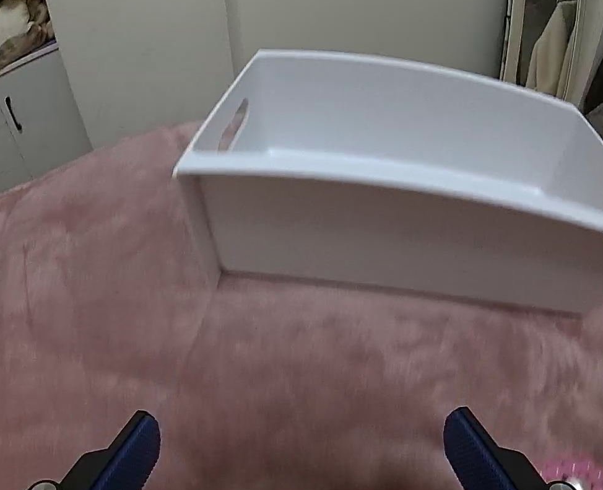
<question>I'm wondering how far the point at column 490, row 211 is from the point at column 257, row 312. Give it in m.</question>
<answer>0.145 meters.</answer>
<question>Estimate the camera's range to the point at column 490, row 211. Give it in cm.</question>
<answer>17.3 centimeters.</answer>
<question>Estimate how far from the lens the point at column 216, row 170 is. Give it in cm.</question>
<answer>17.7 centimeters.</answer>
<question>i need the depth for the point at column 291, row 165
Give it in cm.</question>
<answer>17.6 centimeters.</answer>
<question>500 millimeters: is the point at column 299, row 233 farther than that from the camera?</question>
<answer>Nope.</answer>
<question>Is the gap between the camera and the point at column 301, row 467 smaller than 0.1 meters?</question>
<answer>Nope.</answer>
